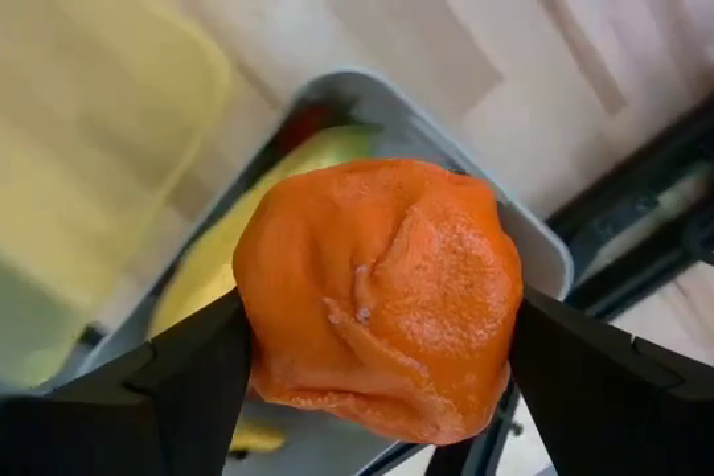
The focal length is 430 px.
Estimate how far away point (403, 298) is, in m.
0.09
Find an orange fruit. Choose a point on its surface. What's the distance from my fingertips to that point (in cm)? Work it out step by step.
Where the fingertips would meet: pixel (389, 310), depth ≈ 10.9 cm
Orange fruit: pixel (374, 291), depth ≈ 8.6 cm
Ahead = object depth − fingertip depth = 8.6 − 10.9 = -2.3 cm
Right of the fingertips ≈ -0.5 cm
Down from the fingertips ≈ -0.8 cm
Straight-line distance = √(ahead² + right² + down²) = √((-2.3)² + (-0.5)² + (-0.8)²) = 2.5 cm
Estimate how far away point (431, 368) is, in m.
0.09
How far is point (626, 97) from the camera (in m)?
0.23
